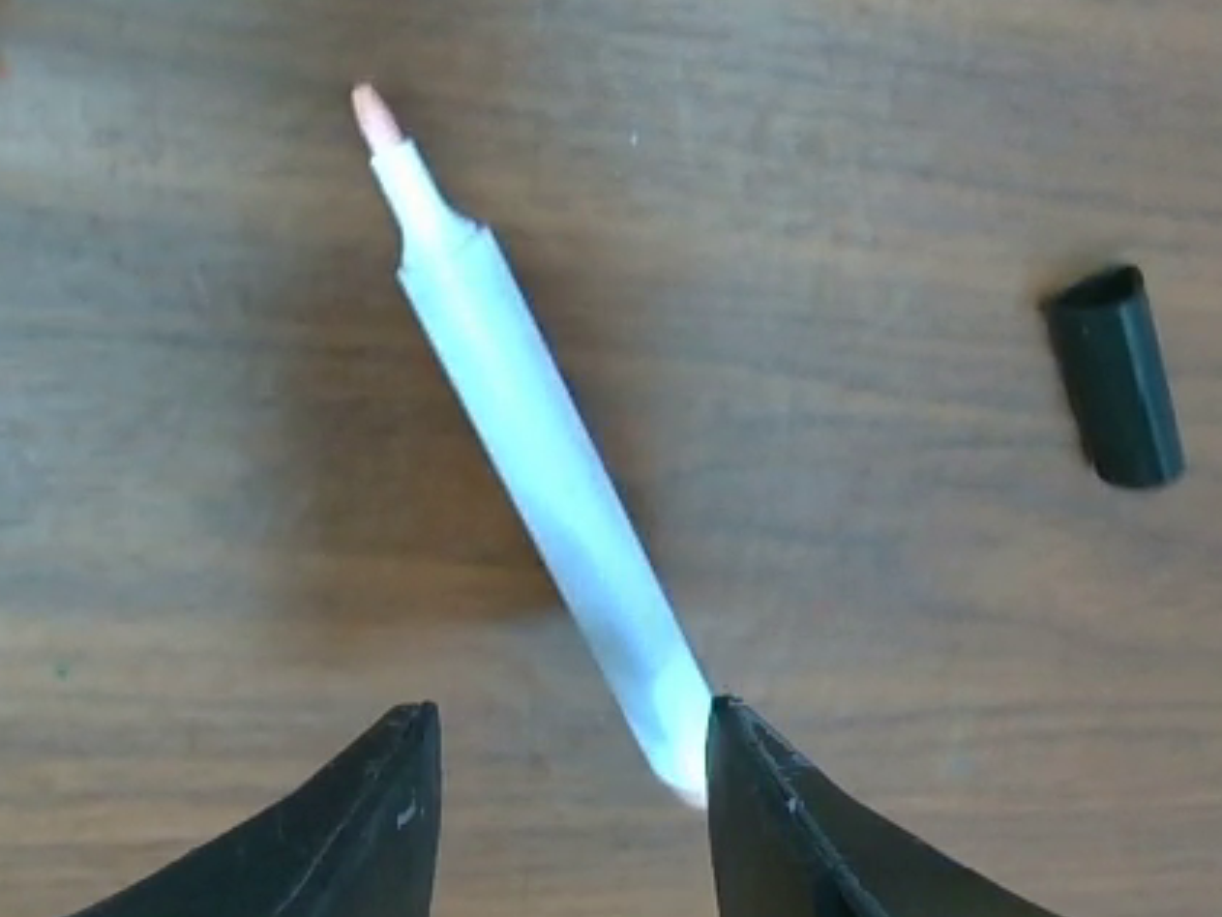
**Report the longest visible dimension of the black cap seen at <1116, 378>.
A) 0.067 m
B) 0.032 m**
B

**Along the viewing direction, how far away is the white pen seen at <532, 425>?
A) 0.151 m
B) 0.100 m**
A

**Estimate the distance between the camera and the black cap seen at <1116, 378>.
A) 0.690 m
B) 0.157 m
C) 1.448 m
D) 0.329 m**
B

